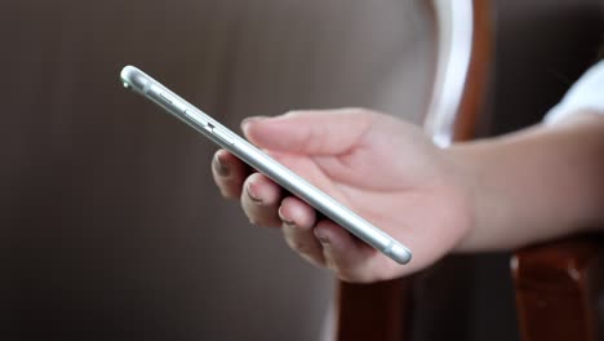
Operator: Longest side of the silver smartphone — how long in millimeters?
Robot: 136 mm
